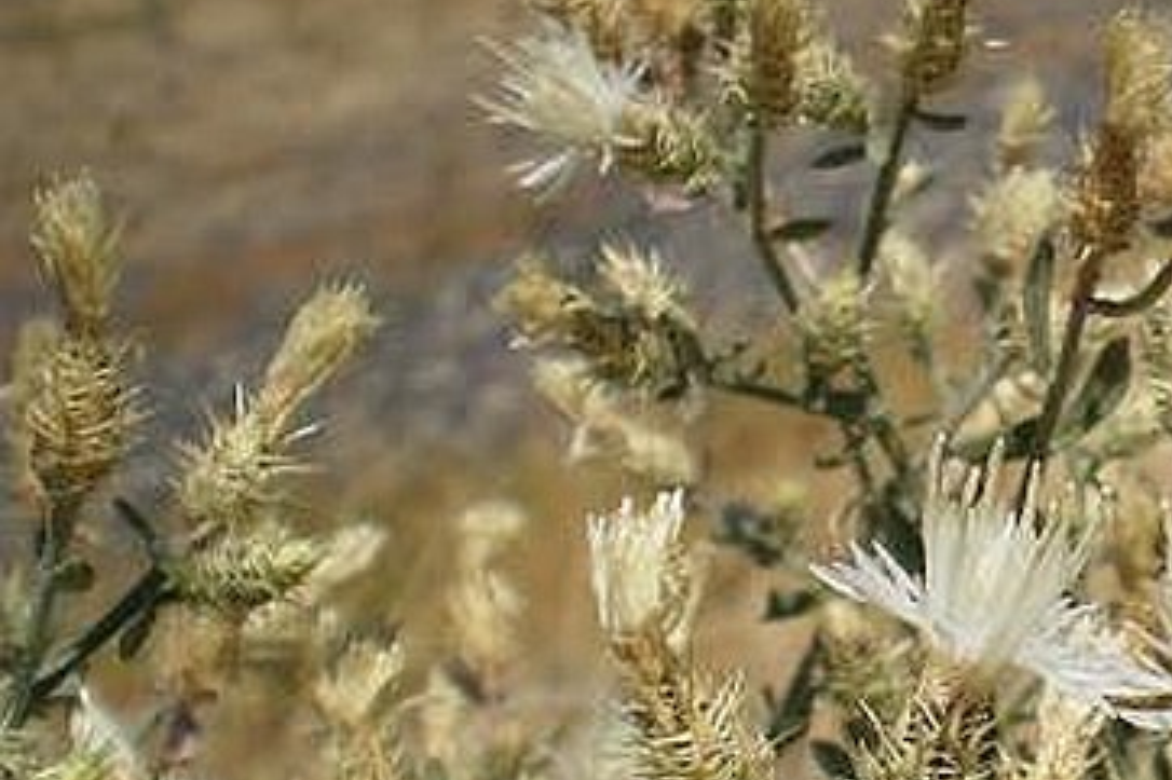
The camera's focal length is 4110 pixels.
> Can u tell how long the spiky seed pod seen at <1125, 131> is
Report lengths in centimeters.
1.4 cm or so.
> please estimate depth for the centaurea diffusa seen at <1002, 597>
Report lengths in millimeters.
Maybe 208 mm.
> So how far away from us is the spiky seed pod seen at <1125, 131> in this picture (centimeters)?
About 23.7 cm from the camera.
